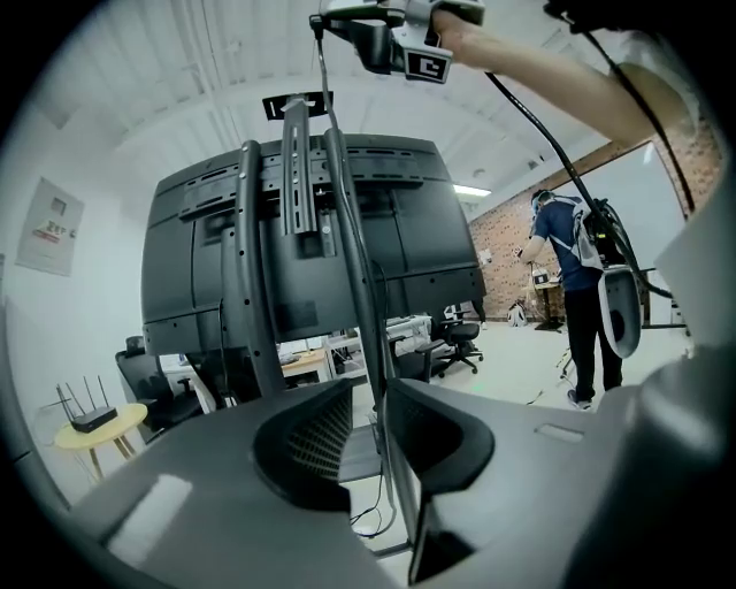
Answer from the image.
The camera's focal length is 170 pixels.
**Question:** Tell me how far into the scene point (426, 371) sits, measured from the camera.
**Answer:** 1190 mm

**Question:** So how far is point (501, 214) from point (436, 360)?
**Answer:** 3181 mm

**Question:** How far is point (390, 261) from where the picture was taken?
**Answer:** 455 mm

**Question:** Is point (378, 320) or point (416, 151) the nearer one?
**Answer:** Point (378, 320)

